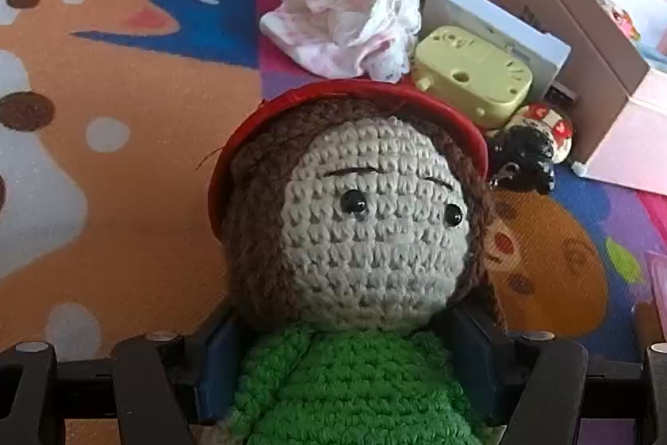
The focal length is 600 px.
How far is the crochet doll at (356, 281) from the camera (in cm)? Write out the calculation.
Actual size ≈ 5.6 cm
Edge pixels: (229, 277), (477, 286)
Size in the image = √((477 − 229)² + (286 − 277)²) = 248 px
Depth = focal length × actual size / size in the image = 600 × 5.6 / 248 = 13.5 cm
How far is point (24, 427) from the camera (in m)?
0.067
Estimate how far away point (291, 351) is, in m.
0.119
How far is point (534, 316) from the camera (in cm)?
20.9
